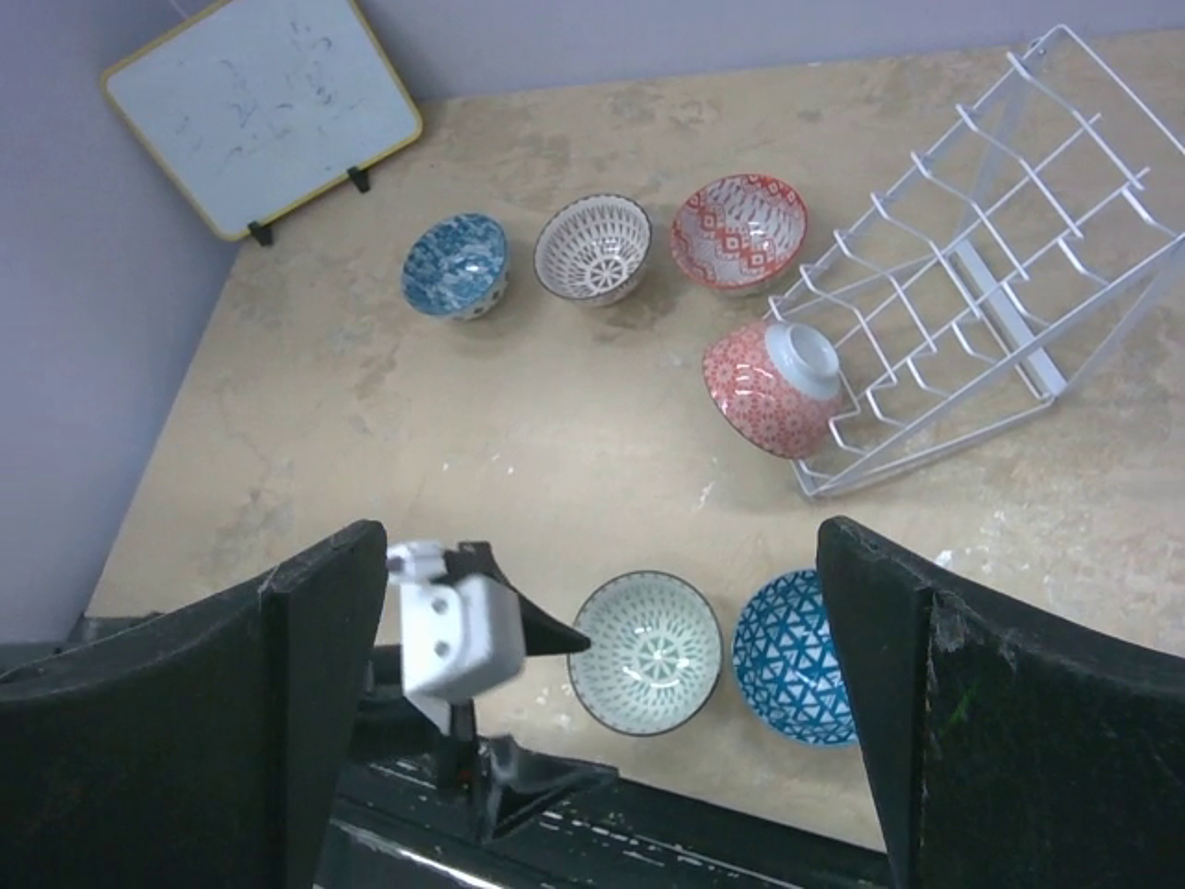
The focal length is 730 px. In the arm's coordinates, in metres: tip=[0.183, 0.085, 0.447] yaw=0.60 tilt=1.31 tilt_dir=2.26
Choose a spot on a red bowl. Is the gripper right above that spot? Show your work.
Red bowl: pixel (769, 389)
Going straight down, the gripper lands at: (800, 691)
Error right in the image ≈ 0.008 m (measured parallel to the ground, though from here the point appears left of the landing spot)
Error up in the image ≈ 0.194 m
Image right, in the arm's axes = (cos(yaw), sin(yaw)) = (cos(0.60), sin(0.60)) = (0.825, 0.565)
Image up, in the arm's axes = (-sin(yaw), cos(yaw)) = (-0.565, 0.825)
Move = error right * image right + error up * image up = 0.008 * (0.825, 0.565) + 0.194 * (-0.565, 0.825) = (-0.103, 0.165) m
Target = tip + move = (0.183, 0.085) + (-0.103, 0.165) = (0.080, 0.250) m
Distance to move = sqrt((-0.103)^2 + 0.165^2) = 0.195 m
Lined up (within 0.02 m)? 0.195 >= 0.02, so no
